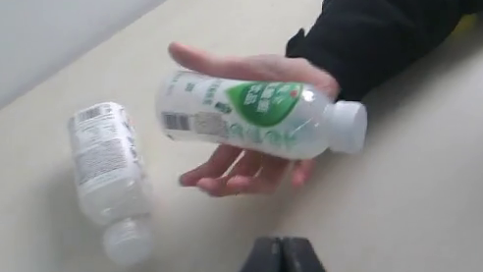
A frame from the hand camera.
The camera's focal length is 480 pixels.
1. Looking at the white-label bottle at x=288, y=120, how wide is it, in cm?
5.0cm
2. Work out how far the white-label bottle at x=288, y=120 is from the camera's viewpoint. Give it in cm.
33.9cm
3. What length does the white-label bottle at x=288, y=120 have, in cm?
16.6cm
